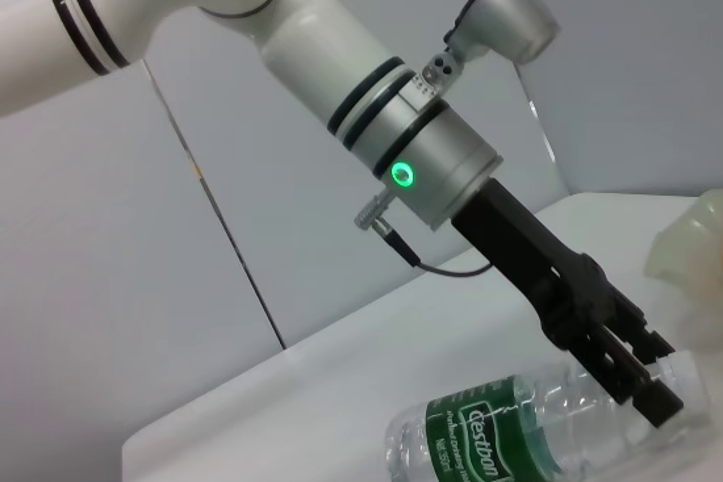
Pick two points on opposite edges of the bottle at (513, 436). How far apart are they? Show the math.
True size ≈ 17.8 cm
Opposite edges: (388, 469), (703, 388)
Size in pixels = √((703 - 388)² + (469 - 388)²) = 325 px
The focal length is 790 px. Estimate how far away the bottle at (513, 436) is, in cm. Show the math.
Distance from the camera = focal length · true size / size in pixels = 790 · 17.8 / 325 = 43.3 cm
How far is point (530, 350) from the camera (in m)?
0.624
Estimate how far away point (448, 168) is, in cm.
40.8
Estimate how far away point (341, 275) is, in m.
0.915
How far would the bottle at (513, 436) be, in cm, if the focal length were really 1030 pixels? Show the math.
Distance from the camera = focal length · true size / size in pixels = 1030 · 17.8 / 325 = 56.4 cm
